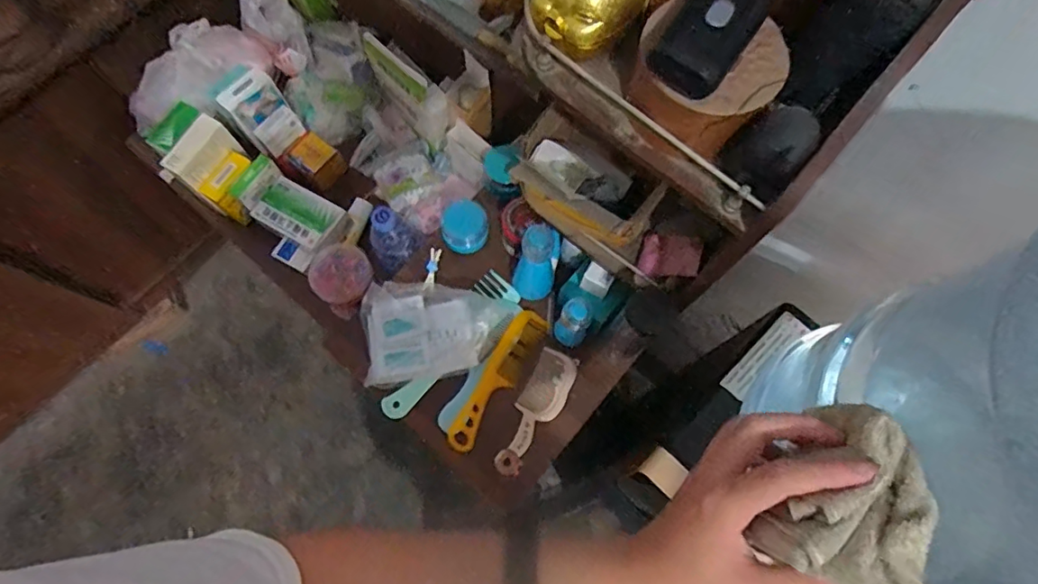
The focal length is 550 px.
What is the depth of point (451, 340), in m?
0.711
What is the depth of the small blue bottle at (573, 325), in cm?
68.4
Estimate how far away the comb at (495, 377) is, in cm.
72.4
